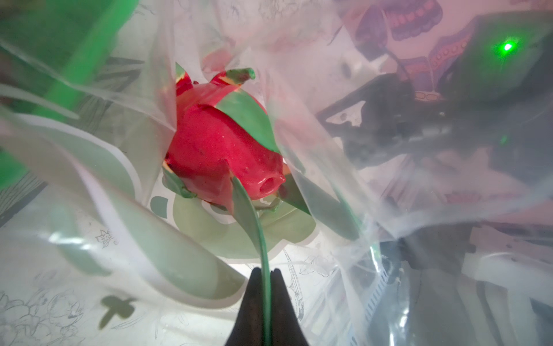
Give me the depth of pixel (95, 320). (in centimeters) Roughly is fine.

20 centimeters

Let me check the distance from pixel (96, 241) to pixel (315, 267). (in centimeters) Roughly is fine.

32 centimeters

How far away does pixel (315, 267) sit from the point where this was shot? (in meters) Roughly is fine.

0.34 meters

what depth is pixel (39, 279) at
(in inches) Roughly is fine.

7 inches

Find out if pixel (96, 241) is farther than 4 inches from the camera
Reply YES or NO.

YES

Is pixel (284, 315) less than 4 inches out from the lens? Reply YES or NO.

YES

